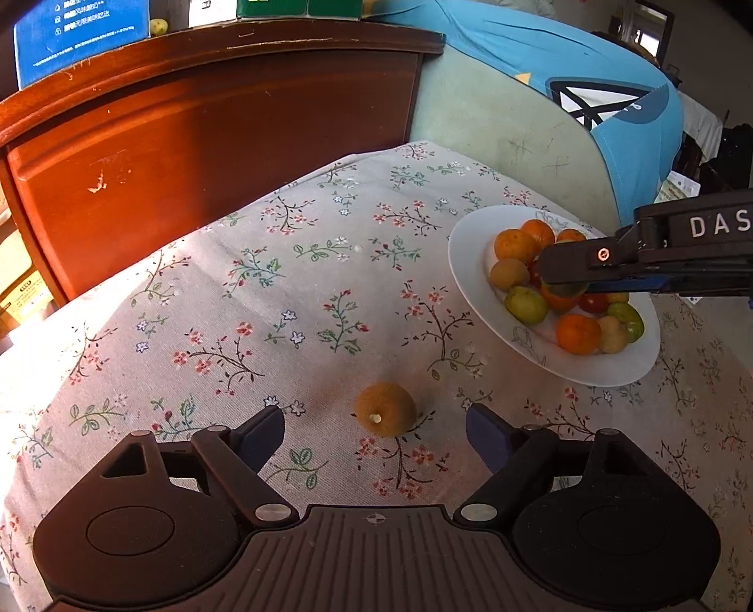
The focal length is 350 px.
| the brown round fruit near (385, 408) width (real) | 2.9 centimetres |
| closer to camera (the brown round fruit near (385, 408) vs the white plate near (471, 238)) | the brown round fruit |
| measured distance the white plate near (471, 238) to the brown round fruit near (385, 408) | 17.4 centimetres |
